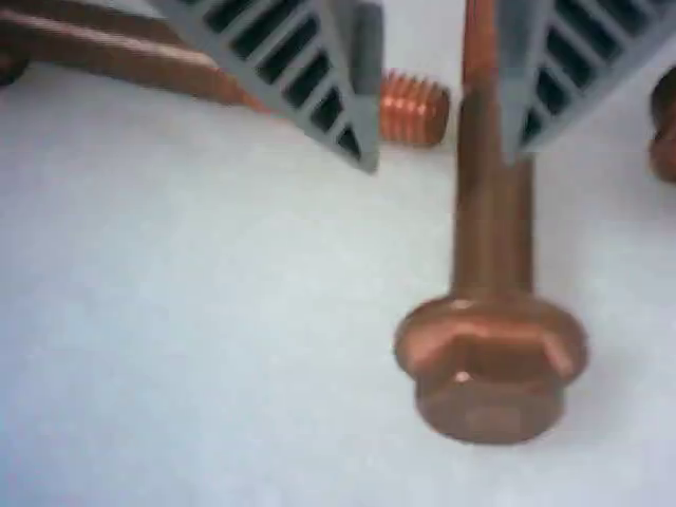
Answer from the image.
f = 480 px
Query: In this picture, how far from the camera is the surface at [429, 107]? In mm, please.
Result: Looks like 125 millimetres.
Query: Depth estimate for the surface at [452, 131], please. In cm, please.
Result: The depth is 15 centimetres.
